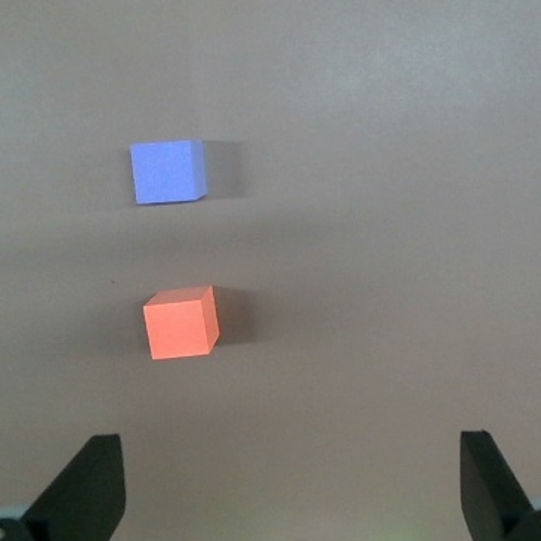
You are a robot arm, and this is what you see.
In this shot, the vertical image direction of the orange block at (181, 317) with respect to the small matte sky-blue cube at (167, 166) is down.
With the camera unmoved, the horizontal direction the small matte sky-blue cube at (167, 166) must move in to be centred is right.
